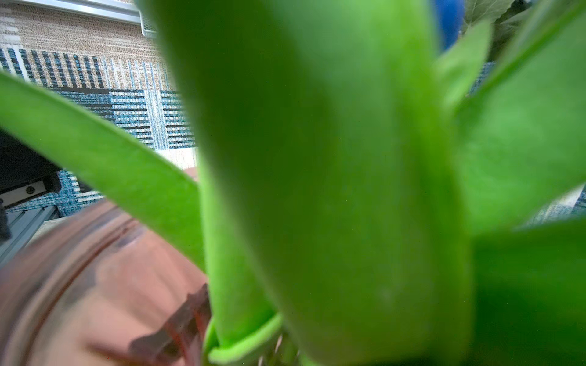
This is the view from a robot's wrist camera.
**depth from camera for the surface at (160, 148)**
56.7 centimeters

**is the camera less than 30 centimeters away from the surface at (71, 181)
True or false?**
false

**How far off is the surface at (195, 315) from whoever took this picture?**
7.4 centimeters

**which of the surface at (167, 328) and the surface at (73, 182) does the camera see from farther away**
the surface at (73, 182)

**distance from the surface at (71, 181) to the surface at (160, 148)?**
20.1 centimeters

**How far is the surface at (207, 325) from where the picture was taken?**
8.6 centimeters

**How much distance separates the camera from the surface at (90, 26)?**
43.2 centimeters

